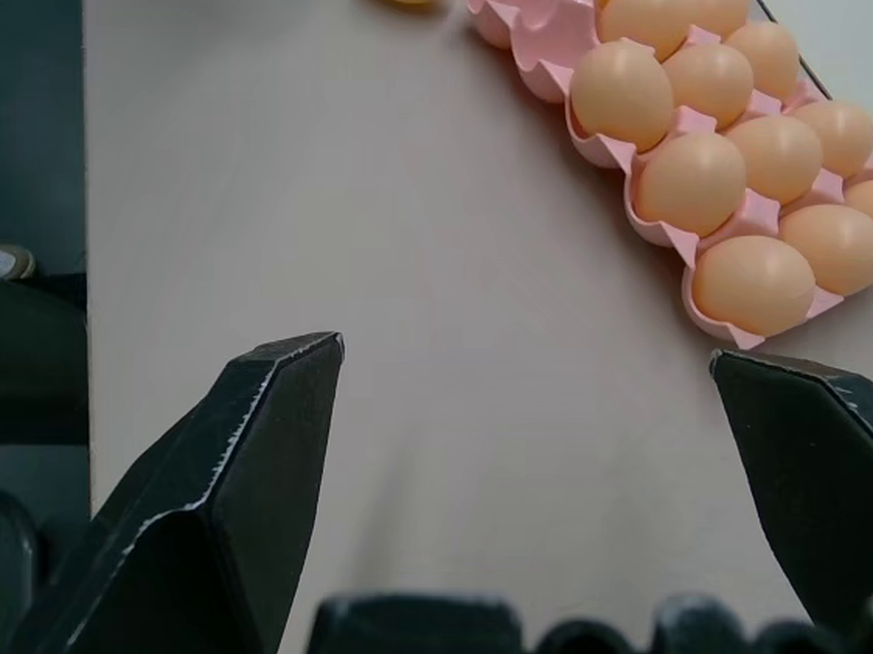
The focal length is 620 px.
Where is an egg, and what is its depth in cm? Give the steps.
Pixel: (754, 283)
Opposite edges: (696, 267), (813, 299)
Apparent span = √((813 − 696)² + (299 − 267)²) = 121 px
True span ≈ 4.3 cm
Depth = focal length × true span / apparent span = 620 × 4.3 / 121 = 22.0 cm
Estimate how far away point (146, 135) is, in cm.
23.5
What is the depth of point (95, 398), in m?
0.184
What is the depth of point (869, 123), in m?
0.274
